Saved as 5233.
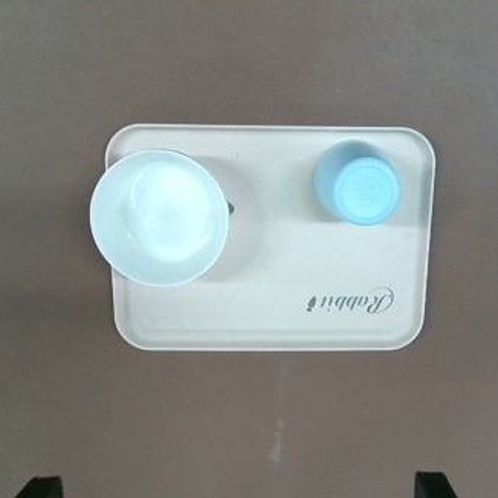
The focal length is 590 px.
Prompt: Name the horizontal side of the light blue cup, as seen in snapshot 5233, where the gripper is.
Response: Left.

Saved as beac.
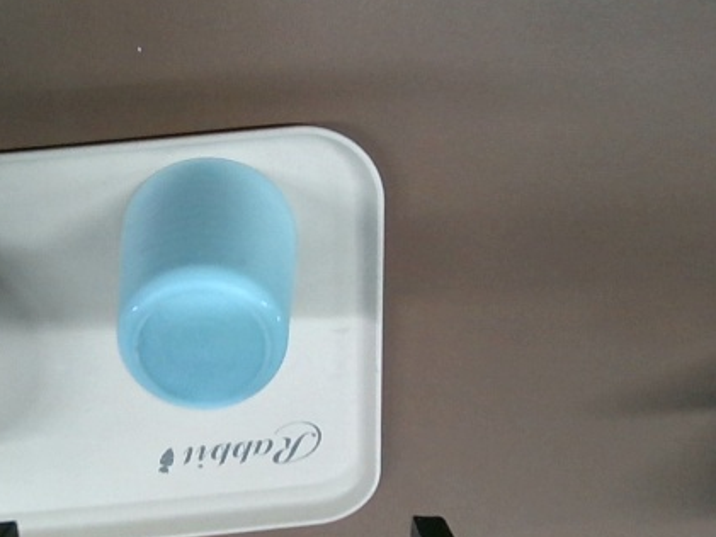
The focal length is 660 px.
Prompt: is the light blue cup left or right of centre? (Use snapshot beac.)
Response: Left.

